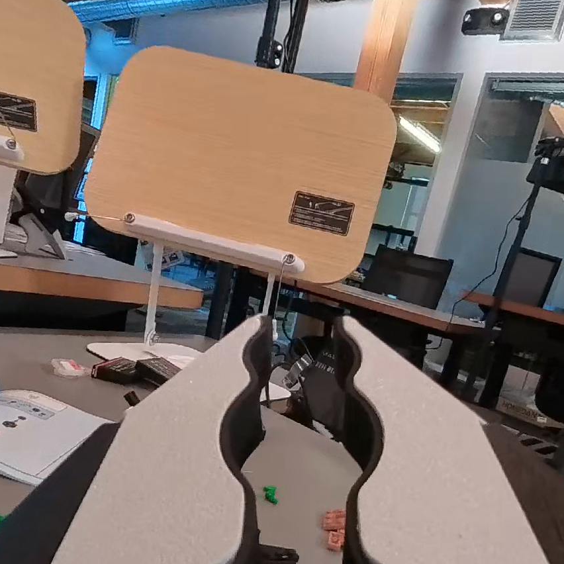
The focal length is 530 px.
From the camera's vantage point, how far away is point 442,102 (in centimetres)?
459.6

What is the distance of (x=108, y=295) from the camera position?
2.547 ft

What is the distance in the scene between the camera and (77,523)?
0.07m

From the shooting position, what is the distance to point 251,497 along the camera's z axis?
0.08 m

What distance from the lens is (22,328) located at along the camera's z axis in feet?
2.24

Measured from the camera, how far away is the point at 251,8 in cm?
510.8

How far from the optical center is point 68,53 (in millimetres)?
747

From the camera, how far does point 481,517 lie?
0.07 m

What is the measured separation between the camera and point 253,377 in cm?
10.6
